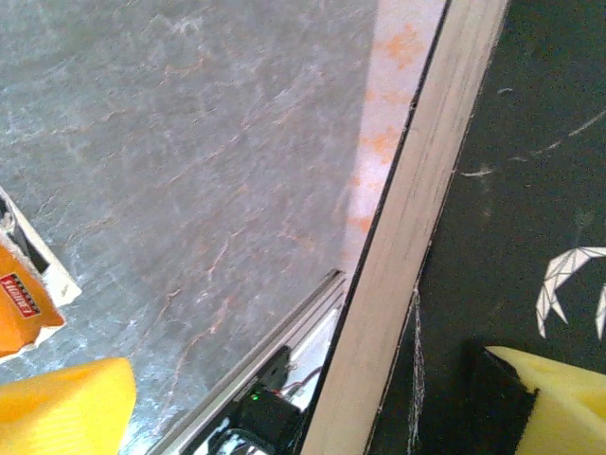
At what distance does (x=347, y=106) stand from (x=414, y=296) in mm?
446

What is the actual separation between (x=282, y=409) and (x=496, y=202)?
416 mm

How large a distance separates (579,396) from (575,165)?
0.170 feet

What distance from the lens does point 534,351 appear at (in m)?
0.08

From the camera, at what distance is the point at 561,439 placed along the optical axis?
6.4 cm

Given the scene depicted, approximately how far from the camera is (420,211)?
3.47 inches

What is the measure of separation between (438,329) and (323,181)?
0.41 m

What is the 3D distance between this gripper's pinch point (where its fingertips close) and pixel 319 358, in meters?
0.65

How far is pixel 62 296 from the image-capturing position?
191 millimetres

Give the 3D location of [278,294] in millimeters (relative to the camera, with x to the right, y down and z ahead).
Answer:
(-25, 82, 467)

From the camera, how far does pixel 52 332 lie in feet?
0.58

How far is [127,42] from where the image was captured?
7.95 inches

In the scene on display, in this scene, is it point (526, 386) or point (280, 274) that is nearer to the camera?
point (526, 386)

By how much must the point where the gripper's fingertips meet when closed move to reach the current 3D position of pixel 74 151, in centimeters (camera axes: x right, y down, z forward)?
(-11.8, -7.5, 9.9)

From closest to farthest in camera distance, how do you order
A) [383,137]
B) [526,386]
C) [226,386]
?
[526,386]
[226,386]
[383,137]

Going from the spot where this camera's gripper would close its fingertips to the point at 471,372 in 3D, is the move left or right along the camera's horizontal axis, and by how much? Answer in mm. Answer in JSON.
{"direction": "right", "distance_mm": 39}

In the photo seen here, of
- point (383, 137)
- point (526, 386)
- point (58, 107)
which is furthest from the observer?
point (383, 137)

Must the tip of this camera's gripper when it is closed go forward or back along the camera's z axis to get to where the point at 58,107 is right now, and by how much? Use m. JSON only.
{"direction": "forward", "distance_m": 0.086}

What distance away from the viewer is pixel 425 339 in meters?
0.09

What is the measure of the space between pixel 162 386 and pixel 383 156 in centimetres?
45.6

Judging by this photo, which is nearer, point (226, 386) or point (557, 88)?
point (557, 88)

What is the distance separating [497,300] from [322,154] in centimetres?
39.7

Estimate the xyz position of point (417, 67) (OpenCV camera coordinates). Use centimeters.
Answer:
(17.2, -23.3, 53.6)

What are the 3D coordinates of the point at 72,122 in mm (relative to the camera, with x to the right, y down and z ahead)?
(-115, -54, 188)

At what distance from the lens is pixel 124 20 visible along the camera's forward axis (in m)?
0.20

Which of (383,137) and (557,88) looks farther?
(383,137)

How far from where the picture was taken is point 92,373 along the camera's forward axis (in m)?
0.08
